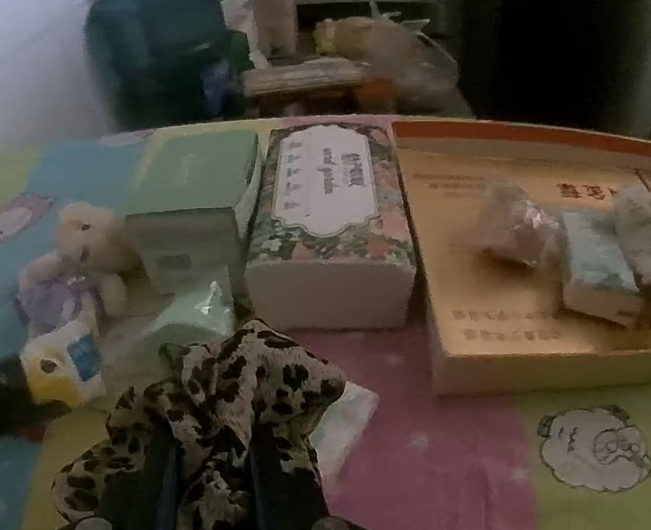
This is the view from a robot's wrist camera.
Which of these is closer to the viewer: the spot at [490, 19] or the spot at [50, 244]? The spot at [50, 244]
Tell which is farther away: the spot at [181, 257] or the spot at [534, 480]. The spot at [181, 257]
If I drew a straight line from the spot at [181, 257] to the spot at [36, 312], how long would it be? 3.7 in
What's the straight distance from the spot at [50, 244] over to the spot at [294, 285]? 8.7 in
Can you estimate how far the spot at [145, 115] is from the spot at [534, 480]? 39.0 in
